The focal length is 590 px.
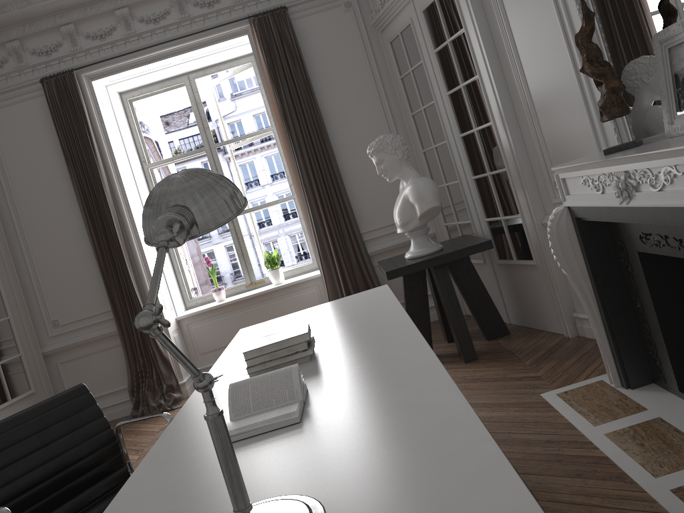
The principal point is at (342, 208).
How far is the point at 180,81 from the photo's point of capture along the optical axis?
238 inches

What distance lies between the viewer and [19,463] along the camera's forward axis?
191 centimetres

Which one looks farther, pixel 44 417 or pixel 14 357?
pixel 14 357

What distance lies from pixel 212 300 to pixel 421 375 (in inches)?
185

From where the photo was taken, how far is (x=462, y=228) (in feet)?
16.0

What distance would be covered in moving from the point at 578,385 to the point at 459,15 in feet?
8.12

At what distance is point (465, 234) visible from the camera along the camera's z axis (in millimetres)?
4713

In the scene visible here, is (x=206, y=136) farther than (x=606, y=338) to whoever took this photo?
Yes

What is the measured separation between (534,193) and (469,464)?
299 cm

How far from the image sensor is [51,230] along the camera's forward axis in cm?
538

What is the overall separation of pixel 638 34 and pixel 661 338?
1.36 metres

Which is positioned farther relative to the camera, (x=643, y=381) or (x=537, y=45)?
(x=537, y=45)

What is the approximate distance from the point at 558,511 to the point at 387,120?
3.83 metres

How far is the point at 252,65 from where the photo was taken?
6.23m

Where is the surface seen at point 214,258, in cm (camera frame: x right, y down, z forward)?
(-192, 74, 887)

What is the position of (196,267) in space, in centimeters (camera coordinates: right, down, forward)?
(-217, 88, 881)

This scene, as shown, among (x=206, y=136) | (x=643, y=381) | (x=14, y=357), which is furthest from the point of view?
(x=206, y=136)

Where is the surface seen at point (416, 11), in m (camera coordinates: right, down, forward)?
(0.57, -1.52, 4.56)

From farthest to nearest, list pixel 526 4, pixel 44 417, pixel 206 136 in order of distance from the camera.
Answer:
1. pixel 206 136
2. pixel 526 4
3. pixel 44 417

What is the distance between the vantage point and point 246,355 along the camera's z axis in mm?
2214

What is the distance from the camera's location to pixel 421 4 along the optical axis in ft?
14.6

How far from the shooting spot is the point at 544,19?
11.0ft

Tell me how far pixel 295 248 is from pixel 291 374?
7.19 m
